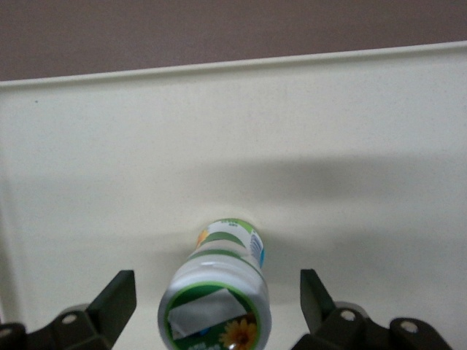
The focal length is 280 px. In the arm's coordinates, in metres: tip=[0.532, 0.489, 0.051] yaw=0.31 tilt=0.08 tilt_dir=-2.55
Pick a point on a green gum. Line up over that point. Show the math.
Green gum: at (216, 298)
Where the gripper would land: (219, 271)
Offset right in the picture: about 0.004 m
Offset up in the picture: about 0.005 m, ignoring height (the point only appears below the landing spot because of the viewpoint)
Picture right, in the arm's axes = (cos(yaw), sin(yaw)) = (cos(0.31), sin(0.31)) = (0.952, 0.305)
Picture up, in the arm's axes = (-sin(yaw), cos(yaw)) = (-0.305, 0.952)
Move = offset right * picture right + offset up * picture up = 0.004 * (0.952, 0.305) + 0.005 * (-0.305, 0.952) = (0.002, 0.006) m
Target = tip + move = (0.532, 0.489) + (0.002, 0.006) = (0.534, 0.495) m
Distance to move = sqrt(0.002^2 + 0.006^2) = 0.006 m
Lined up before moving (within 0.02 m)? 0.006 < 0.02, so yes
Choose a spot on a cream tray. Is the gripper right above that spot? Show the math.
Cream tray: at (328, 146)
Where the gripper would land: (219, 271)
Offset right in the picture: about 0.070 m
Offset up in the picture: about 0.066 m
Picture right, in the arm's axes = (cos(yaw), sin(yaw)) = (cos(0.31), sin(0.31)) = (0.952, 0.305)
Picture up, in the arm's axes = (-sin(yaw), cos(yaw)) = (-0.305, 0.952)
Move = offset right * picture right + offset up * picture up = 0.070 * (0.952, 0.305) + 0.066 * (-0.305, 0.952) = (0.047, 0.084) m
Target = tip + move = (0.532, 0.489) + (0.047, 0.084) = (0.579, 0.573) m
Distance to move = sqrt(0.047^2 + 0.084^2) = 0.096 m
Lined up (within 0.02 m)? 0.096 >= 0.02, so no
